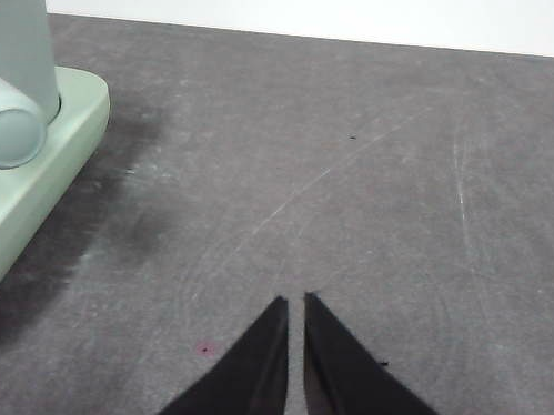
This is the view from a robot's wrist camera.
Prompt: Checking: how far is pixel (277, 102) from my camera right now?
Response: 500 millimetres

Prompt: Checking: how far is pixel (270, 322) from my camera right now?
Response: 106 millimetres

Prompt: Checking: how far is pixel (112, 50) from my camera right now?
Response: 582 millimetres

